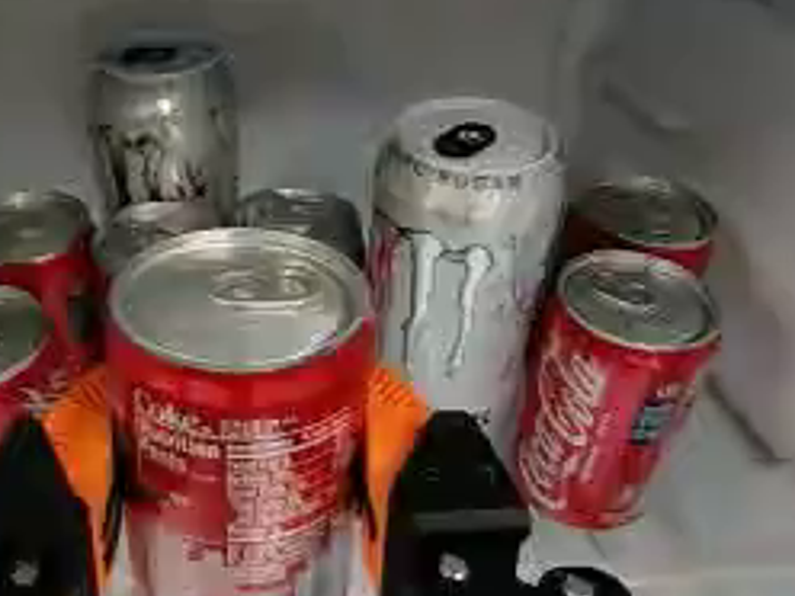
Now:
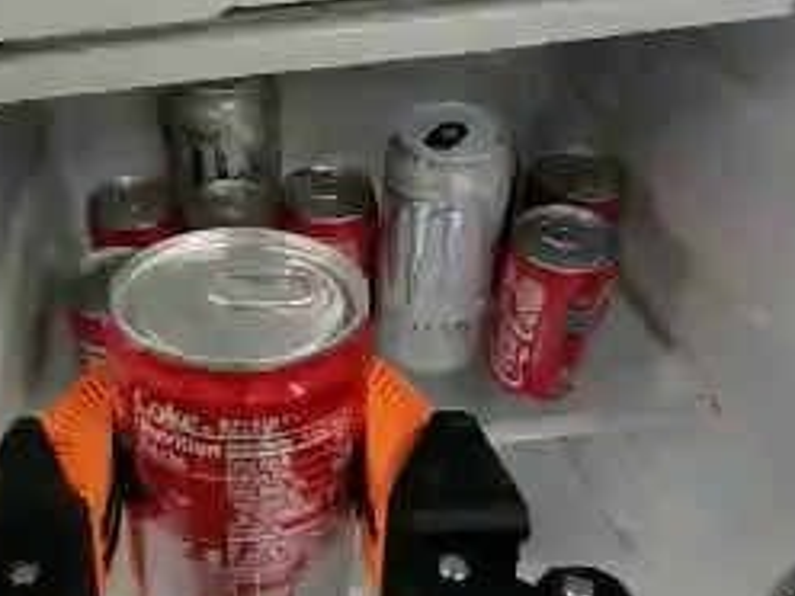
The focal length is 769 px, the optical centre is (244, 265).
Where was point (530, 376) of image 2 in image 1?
[577, 496]
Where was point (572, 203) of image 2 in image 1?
[641, 250]
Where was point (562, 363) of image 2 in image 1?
[625, 480]
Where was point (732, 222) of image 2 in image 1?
out of view
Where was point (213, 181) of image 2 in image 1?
[139, 203]
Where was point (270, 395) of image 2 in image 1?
moved
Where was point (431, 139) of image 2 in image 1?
[443, 144]
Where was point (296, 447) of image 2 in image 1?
moved
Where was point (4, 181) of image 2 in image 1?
out of view
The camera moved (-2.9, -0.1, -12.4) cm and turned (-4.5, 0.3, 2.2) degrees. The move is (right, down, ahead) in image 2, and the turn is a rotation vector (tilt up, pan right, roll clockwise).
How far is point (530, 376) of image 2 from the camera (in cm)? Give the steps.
Same point in image 1: (577, 496)
Lens distortion: small
Corrected for the turn = (577, 496) rotated by (4.5, -0.3, -2.2) degrees = (573, 419)
Disparity in x = 573 - 530 = 43 px
Pixels from centre = 573 - 244 = 329 px
Depth = (focal length * move right - pixels from centre * move ahead) / disparity = (769 * (-2.9) - 329 * (-12.4)) / 43 = (-2230.1 - (-4079.6)) / 43 = 1849.5 / 43 = 43.0 cm
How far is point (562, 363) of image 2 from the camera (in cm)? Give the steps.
Same point in image 1: (625, 480)
Lens distortion: small
Corrected for the turn = (625, 480) rotated by (4.5, -0.3, -2.2) degrees = (620, 401)
Disparity in x = 620 - 562 = 58 px
Pixels from centre = 620 - 244 = 376 px
Depth = (focal length * move right - pixels from centre * move ahead) / disparity = (769 * (-2.9) - 376 * (-12.4)) / 58 = (-2230.1 - (-4662.4)) / 58 = 2432.3 / 58 = 41.9 cm
